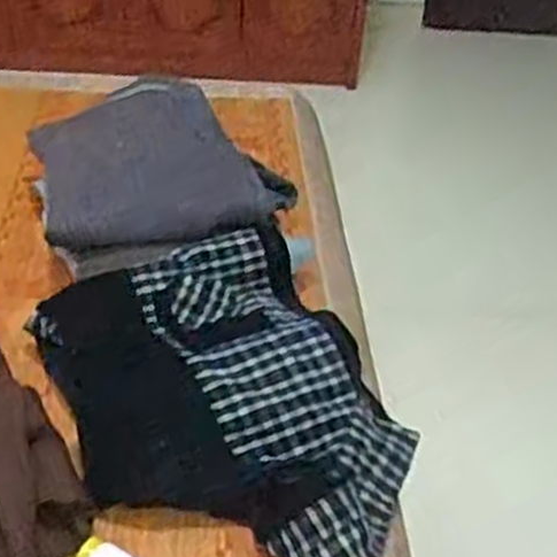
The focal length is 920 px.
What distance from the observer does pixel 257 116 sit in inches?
59.35

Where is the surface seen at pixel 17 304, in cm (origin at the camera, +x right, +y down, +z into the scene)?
(-31.0, 3.1, 108.8)

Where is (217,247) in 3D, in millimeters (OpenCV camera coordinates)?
(-68, -35, 1020)

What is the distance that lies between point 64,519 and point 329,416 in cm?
27.0

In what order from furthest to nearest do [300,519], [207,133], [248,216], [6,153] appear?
[6,153] > [207,133] > [248,216] > [300,519]

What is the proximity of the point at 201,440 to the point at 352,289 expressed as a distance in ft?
1.377

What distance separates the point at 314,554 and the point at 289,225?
0.538 meters

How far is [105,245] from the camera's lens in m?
1.027

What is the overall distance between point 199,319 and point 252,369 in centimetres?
9.3

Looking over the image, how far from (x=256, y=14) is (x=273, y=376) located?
1.548m

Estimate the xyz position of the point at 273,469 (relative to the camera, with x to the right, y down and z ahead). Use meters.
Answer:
(-0.004, 0.176, 0.862)

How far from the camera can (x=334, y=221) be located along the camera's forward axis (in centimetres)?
130.9

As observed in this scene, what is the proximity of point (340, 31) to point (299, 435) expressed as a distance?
160.7 centimetres

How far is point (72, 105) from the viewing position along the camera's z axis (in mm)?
1408

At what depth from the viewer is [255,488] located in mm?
853

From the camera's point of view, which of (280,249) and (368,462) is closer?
(368,462)

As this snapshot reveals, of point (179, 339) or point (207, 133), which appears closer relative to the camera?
point (179, 339)

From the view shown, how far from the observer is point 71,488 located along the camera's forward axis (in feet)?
2.785

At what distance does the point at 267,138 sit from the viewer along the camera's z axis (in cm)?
146.5

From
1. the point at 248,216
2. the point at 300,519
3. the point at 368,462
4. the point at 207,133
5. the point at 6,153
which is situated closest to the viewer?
the point at 300,519

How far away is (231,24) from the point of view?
2.263m

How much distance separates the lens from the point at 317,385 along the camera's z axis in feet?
3.050

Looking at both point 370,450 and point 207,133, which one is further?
point 207,133
